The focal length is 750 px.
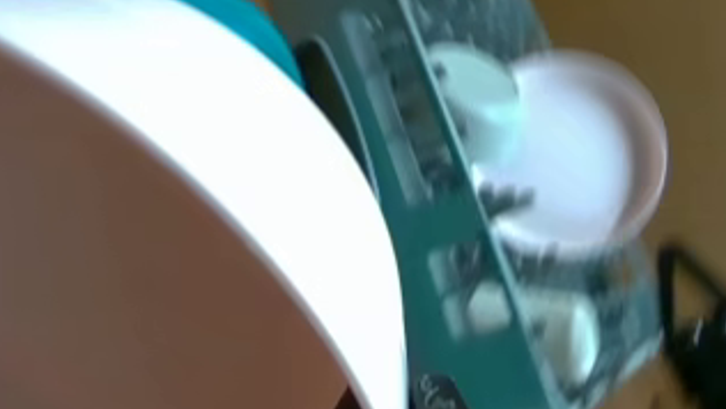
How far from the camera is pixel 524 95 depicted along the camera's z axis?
63.2cm

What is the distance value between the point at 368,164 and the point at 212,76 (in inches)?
17.62

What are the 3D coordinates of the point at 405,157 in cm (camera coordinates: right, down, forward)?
(3.1, -3.4, 52.7)

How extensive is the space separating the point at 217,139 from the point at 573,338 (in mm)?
502

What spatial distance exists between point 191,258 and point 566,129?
0.620 m

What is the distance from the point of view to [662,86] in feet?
3.378

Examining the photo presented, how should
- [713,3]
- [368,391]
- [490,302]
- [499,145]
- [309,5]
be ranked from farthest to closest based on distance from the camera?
[713,3], [499,145], [309,5], [490,302], [368,391]

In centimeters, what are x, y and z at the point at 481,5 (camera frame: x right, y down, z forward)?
(14.5, -24.3, 89.1)

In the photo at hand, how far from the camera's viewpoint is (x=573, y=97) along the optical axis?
0.695m

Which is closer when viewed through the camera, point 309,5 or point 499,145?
point 309,5

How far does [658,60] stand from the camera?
1.030 m

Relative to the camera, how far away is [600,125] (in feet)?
2.267

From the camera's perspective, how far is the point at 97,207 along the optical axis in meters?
0.124

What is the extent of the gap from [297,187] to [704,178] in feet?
3.397

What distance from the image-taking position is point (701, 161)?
1.007 meters

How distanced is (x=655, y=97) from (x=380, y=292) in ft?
3.422

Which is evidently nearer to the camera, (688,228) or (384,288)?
(384,288)

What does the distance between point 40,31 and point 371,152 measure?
468mm

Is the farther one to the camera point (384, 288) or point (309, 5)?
point (309, 5)

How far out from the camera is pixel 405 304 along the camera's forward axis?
519 millimetres

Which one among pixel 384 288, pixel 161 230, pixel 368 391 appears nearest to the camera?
pixel 368 391

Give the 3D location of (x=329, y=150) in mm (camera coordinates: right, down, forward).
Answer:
(-4, -8, 105)

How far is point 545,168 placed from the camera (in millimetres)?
699
